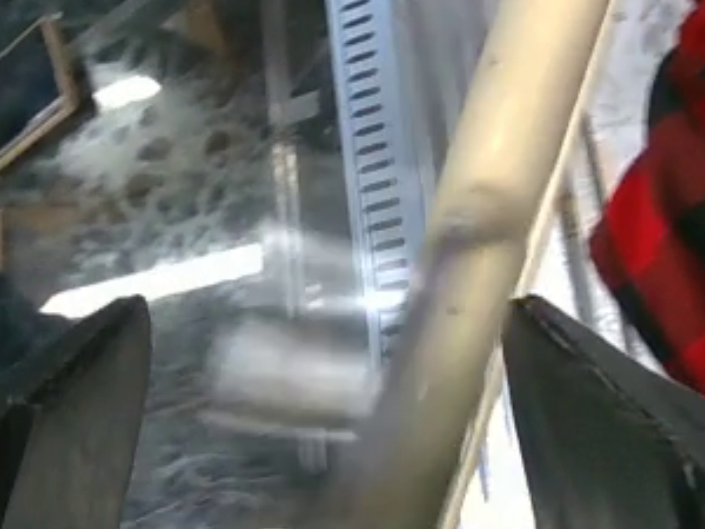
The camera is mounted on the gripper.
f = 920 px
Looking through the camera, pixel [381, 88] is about 50.2 centimeters away.
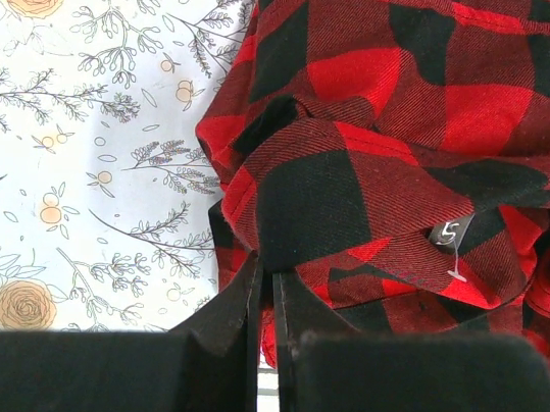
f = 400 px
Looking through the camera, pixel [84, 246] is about 25.9 centimeters away.
